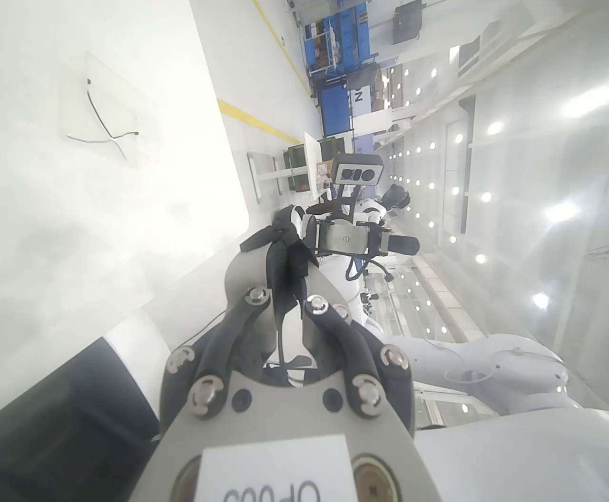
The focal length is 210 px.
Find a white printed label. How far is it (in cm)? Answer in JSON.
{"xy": [309, 469], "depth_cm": 4.6}
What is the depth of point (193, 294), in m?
1.273
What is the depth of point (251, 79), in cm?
231.0
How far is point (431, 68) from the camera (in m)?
5.353
